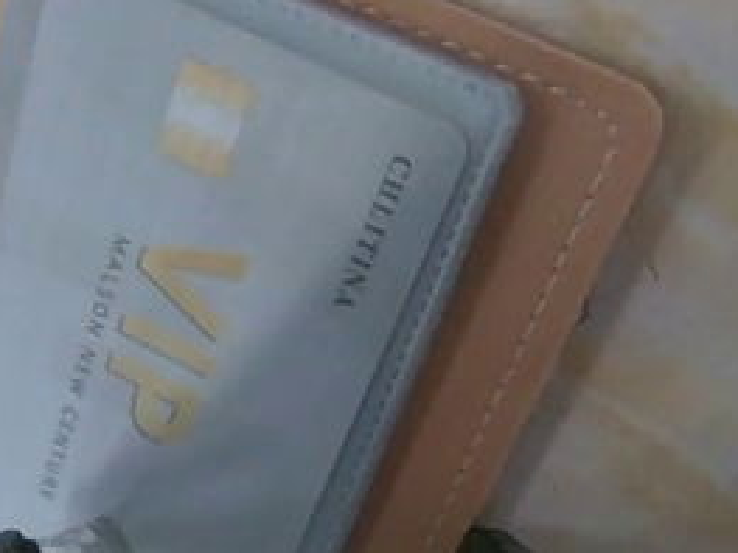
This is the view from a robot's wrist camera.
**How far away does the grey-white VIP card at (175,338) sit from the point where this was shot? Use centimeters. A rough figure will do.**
Close to 14 cm.

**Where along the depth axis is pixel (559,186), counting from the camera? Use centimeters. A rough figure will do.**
It's roughly 13 cm from the lens.

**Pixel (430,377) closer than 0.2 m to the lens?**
Yes

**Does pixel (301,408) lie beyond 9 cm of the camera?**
Yes

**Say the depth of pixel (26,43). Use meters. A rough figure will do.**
Depth: 0.14 m.

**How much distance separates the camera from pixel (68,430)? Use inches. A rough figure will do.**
Close to 6 in.

